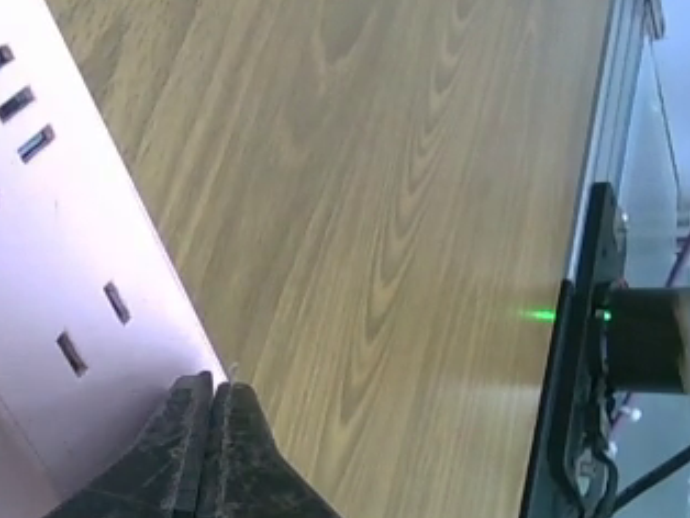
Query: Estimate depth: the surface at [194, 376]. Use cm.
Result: 14 centimeters.
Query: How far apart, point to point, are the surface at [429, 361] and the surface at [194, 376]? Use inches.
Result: 7 inches.
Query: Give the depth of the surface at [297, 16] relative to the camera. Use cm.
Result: 24 centimeters.
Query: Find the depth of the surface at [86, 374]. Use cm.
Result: 12 centimeters.
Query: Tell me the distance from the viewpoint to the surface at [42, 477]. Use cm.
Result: 12 centimeters.
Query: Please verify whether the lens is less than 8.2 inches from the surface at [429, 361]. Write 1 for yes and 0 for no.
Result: 0
